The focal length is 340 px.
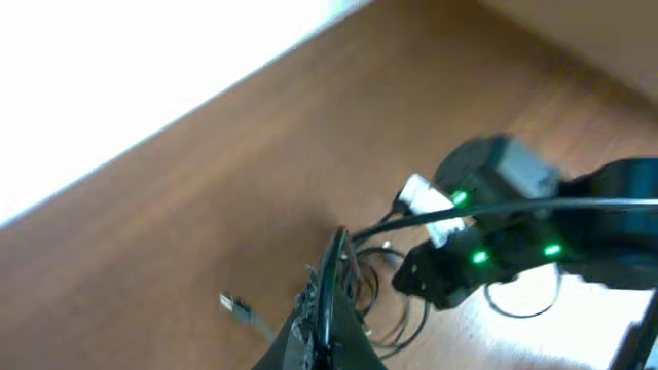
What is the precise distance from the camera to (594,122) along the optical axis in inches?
25.30

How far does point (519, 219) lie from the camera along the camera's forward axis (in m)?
0.262

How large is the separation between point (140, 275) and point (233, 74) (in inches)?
14.88

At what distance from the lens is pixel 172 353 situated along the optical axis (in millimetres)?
410

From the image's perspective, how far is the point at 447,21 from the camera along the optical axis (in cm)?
75.3

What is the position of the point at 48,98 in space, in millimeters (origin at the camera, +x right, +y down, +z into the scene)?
(-351, -109, 413)

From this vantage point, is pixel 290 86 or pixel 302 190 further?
pixel 290 86

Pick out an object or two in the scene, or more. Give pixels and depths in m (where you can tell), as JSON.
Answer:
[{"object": "loose plug", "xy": [234, 304], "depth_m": 0.440}, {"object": "black strand", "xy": [494, 209]}]

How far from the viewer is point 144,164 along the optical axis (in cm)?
52.9

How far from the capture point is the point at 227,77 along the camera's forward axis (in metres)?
0.611

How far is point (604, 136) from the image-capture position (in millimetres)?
628

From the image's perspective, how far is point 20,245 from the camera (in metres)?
0.458

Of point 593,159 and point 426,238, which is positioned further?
point 593,159

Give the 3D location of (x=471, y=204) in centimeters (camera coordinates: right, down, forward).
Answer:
(11.3, 1.5, 26.7)

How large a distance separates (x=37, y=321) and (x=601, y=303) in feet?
2.508

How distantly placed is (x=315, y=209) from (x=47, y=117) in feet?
1.227

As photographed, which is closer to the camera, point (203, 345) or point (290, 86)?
point (203, 345)

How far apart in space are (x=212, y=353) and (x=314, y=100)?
0.434 m
